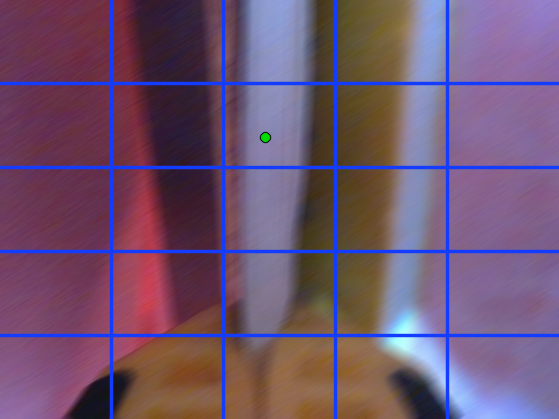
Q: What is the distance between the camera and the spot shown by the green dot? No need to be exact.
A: 6 centimeters.
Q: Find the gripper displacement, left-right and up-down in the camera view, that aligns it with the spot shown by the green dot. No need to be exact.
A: 0 centimeters to the right, 5 centimeters up.
